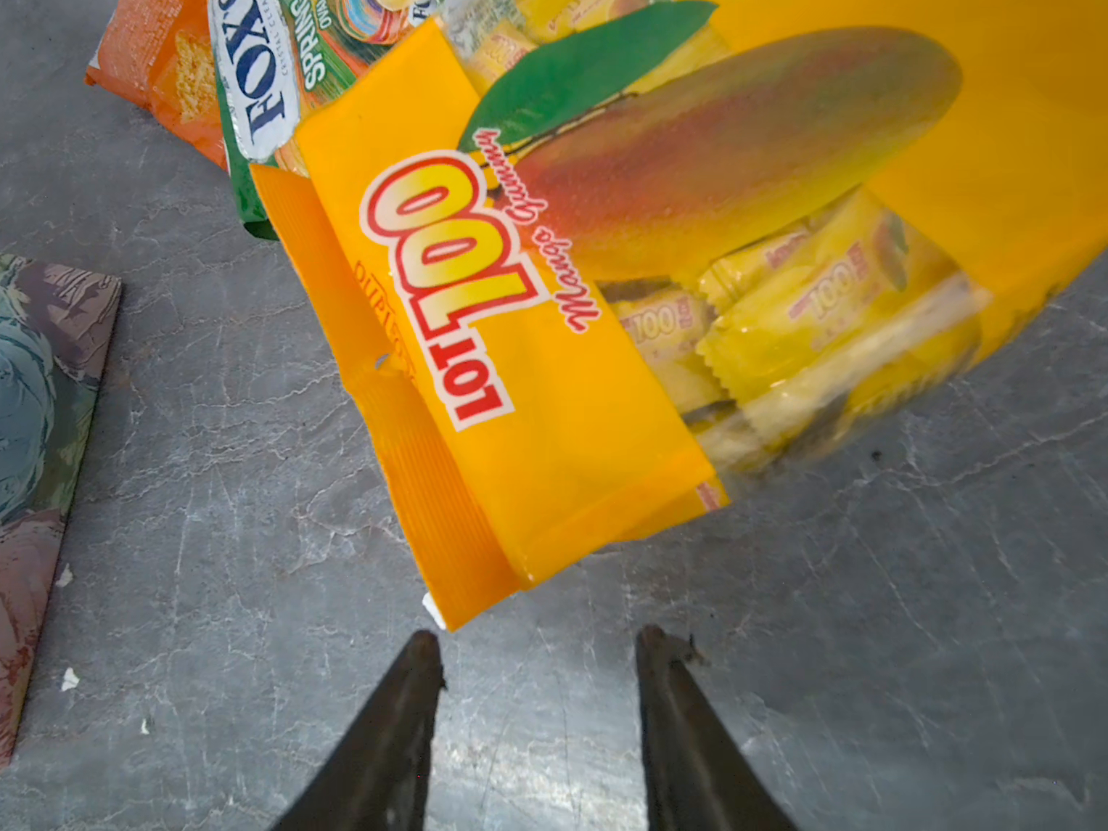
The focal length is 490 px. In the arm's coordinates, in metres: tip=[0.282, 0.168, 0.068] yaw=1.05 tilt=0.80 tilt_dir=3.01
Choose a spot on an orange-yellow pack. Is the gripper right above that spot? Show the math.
Orange-yellow pack: at (686, 203)
Spot straight below the gripper: (597, 607)
Gap right in the picture ≈ 0.036 m
Gap up in the picture ≈ 0.084 m
Picture right, in the arm's axes = (cos(yaw), sin(yaw)) = (cos(1.05), sin(1.05)) = (0.498, 0.867)
Picture up, in the arm's axes = (-sin(yaw), cos(yaw)) = (-0.867, 0.498)
Move = gap right * picture right + gap up * picture up = 0.036 * (0.498, 0.867) + 0.084 * (-0.867, 0.498) = (-0.055, 0.073) m
New position = tip + move = (0.282, 0.168) + (-0.055, 0.073) = (0.227, 0.241) m
Length of the move = sqrt((-0.055)^2 + 0.073^2) = 0.091 m
Lined up (within 0.02 m)? 0.091 >= 0.02, so no
